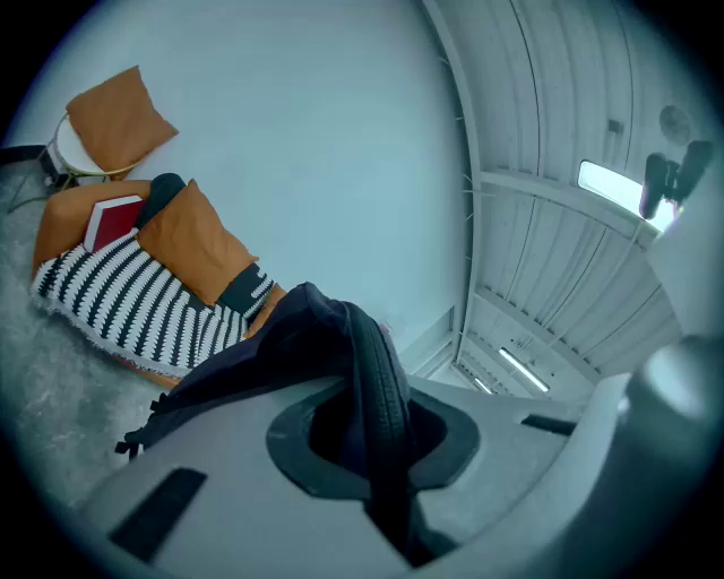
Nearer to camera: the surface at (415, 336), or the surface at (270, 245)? surface at (270, 245)
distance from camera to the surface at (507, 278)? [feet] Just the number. 7.1
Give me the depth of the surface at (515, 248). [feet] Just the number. 5.7
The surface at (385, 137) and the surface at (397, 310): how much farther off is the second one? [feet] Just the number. 3.8
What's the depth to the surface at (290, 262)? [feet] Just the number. 3.7
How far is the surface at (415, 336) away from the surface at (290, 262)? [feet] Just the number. 8.1
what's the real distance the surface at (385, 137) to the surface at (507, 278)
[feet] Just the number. 8.3
